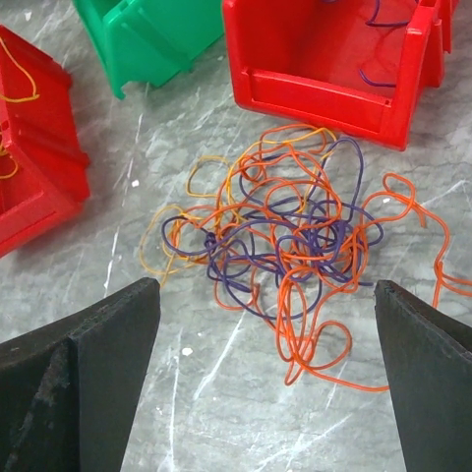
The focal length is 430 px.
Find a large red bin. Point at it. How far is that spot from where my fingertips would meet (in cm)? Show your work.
Where the fingertips would meet: at (264, 287), depth ≈ 14.9 cm
Large red bin: at (303, 43), depth ≈ 31.0 cm
Forward = object depth - fingertip depth = 31.0 - 14.9 = 16.1 cm
Right of the fingertips ≈ 2.2 cm
Down from the fingertips ≈ -15.8 cm
Straight-line distance = √(forward² + right² + down²) = √(16.1² + 2.2² + (-15.8)²) = 22.7 cm
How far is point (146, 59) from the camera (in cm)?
31.8
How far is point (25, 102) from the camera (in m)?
0.329
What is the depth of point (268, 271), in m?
0.290
